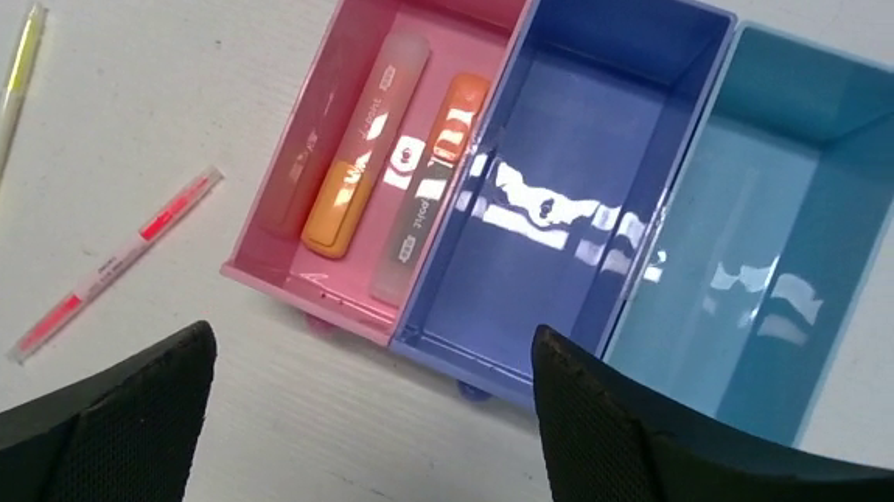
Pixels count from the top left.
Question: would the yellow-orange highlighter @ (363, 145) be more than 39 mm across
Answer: no

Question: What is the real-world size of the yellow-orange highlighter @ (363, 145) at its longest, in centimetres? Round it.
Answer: about 12 cm

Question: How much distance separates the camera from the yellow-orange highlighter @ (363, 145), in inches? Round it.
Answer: about 12 in

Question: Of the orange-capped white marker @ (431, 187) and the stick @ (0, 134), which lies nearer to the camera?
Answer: the orange-capped white marker

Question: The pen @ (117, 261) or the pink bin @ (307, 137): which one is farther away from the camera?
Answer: the pen

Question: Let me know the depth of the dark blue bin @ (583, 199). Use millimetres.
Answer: about 294 mm

